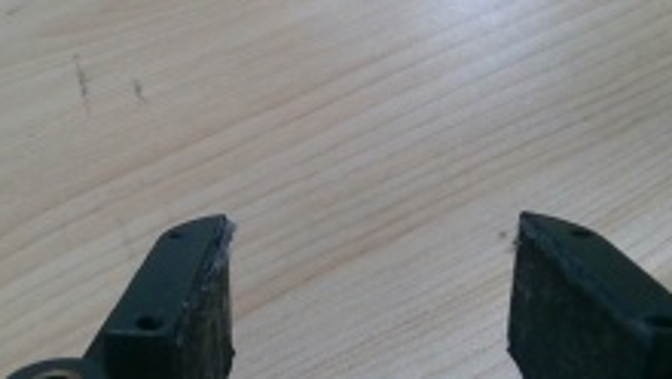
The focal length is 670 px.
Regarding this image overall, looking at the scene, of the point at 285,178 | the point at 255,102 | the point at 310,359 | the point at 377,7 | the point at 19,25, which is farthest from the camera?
the point at 19,25

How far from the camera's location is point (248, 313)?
0.192 m

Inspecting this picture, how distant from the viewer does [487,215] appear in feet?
0.669

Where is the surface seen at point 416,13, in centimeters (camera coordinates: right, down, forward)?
(3.2, -7.0, 27.0)

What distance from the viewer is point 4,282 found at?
21.0 cm

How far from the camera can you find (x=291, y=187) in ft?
0.724

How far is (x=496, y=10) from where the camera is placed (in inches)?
10.41

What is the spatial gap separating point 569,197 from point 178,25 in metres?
0.177

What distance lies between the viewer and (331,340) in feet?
0.600

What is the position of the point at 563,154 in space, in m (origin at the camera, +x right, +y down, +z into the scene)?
(0.072, -0.011, 0.215)

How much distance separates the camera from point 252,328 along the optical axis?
0.189 m

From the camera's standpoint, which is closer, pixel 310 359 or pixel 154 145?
pixel 310 359

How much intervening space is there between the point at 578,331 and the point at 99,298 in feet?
0.516

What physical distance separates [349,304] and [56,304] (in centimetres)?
9.2

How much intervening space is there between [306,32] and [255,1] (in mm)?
34

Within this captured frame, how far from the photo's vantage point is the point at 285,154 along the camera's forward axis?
23.0 cm

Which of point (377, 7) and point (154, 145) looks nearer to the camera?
point (154, 145)

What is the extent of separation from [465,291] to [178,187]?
0.338 feet

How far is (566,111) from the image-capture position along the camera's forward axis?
227 millimetres

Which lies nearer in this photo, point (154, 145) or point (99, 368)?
point (99, 368)

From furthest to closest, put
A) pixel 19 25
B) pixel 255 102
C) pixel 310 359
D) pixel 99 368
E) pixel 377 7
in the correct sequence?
pixel 19 25, pixel 377 7, pixel 255 102, pixel 310 359, pixel 99 368

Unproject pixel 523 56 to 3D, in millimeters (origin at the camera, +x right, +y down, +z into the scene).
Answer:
(68, -48, 247)
